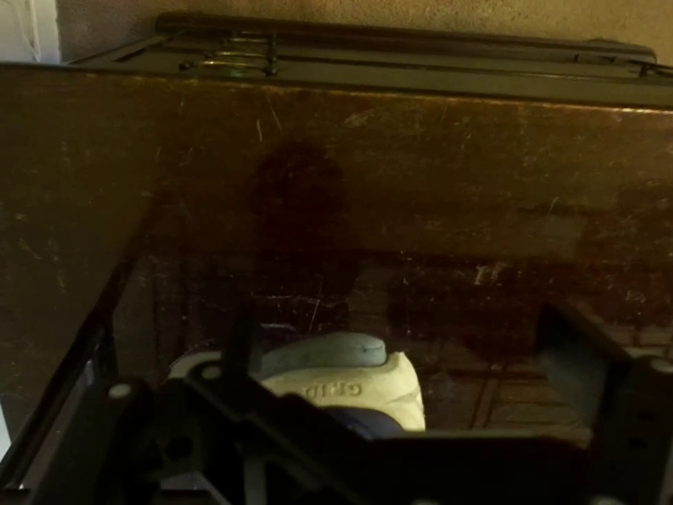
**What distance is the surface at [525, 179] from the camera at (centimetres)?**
33.6 cm.

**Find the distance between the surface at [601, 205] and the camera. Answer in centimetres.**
35.1 cm.

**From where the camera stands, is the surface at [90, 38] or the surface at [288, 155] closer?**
The surface at [288, 155].

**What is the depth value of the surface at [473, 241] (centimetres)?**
35.2 cm.

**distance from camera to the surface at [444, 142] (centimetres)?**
31.9 cm.

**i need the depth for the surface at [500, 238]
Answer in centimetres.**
35.3 cm.

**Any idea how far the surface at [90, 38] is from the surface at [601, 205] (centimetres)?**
98.0 cm.

